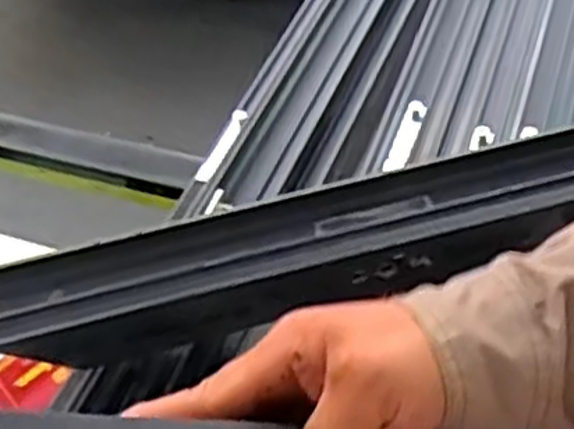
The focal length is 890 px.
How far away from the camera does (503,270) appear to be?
0.382 m

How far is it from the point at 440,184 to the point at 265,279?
137 mm

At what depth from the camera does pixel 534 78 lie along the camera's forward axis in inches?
41.76

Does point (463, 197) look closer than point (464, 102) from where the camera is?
Yes

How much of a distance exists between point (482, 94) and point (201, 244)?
1.892 feet

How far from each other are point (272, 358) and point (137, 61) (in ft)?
6.757

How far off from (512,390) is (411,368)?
47mm

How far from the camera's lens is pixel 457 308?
364 mm

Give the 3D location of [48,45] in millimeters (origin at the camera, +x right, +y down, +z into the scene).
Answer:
(-620, -444, 2366)

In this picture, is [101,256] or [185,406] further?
[101,256]

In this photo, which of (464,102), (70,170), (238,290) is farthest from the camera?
(464,102)

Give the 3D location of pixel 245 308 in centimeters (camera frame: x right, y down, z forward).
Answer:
(-2.7, 6.3, 61.9)

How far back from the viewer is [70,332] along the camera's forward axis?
1.970 feet

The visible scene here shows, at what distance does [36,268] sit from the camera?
618 millimetres

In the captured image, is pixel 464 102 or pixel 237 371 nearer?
pixel 237 371

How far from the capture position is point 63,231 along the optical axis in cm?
133.3

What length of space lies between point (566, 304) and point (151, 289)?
0.318 metres

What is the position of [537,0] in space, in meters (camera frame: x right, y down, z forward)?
(0.282, -0.241, 0.974)

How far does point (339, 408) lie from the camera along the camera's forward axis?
1.131ft

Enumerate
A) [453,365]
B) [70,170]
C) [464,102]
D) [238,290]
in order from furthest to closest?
1. [464,102]
2. [70,170]
3. [238,290]
4. [453,365]

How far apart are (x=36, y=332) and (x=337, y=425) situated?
12.18 inches

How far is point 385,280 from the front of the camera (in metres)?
0.616

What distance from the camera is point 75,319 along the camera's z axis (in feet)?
1.971
